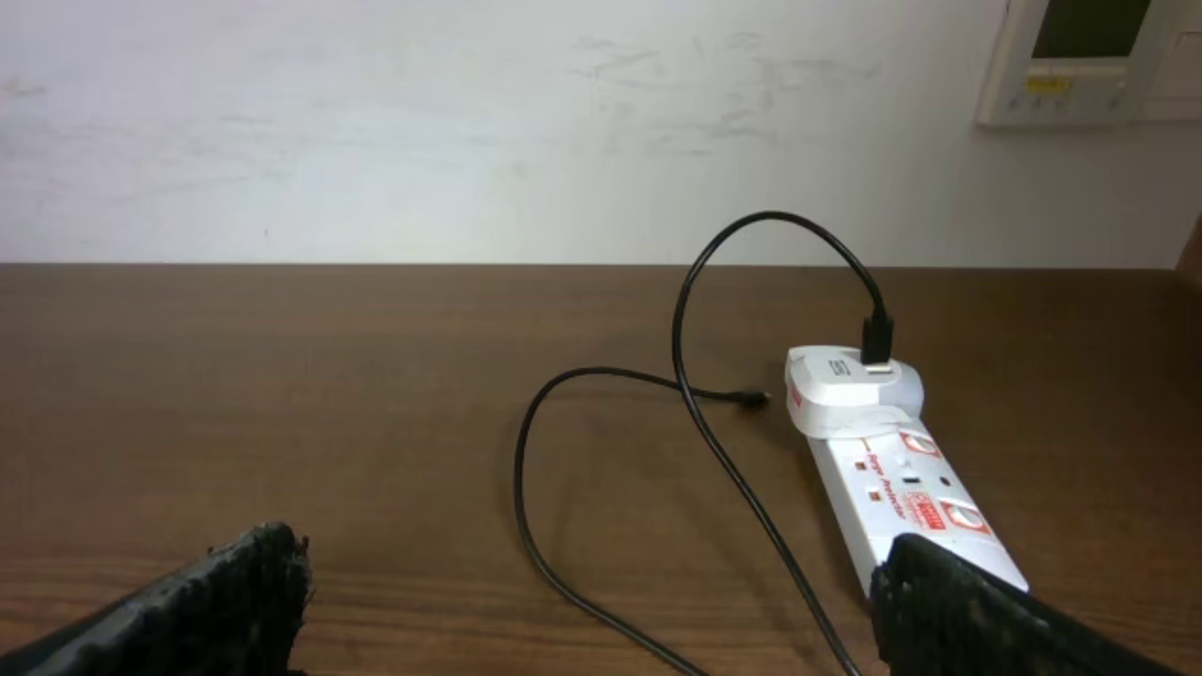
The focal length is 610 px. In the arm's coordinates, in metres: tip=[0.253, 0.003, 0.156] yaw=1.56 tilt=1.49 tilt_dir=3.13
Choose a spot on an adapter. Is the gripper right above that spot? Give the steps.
Adapter: at (855, 382)
Spot straight below the gripper: below the image
Error right in the image ≈ 0.140 m
Error up in the image ≈ 0.215 m
Image right, in the arm's axes = (cos(yaw), sin(yaw)) = (cos(1.56), sin(1.56)) = (0.011, 1.000)
Image up, in the arm's axes = (-sin(yaw), cos(yaw)) = (-1.000, 0.011)
Move = error right × image right + error up × image up = 0.140 × (0.011, 1.000) + 0.215 × (-1.000, 0.011) = (-0.213, 0.142) m
New position = tip + move = (0.253, 0.003) + (-0.213, 0.142) = (0.040, 0.145) m
Distance to move = √((-0.213)² + 0.142²) = 0.256 m
Lined up (within 0.02 m)? 0.256 ≥ 0.02, so no
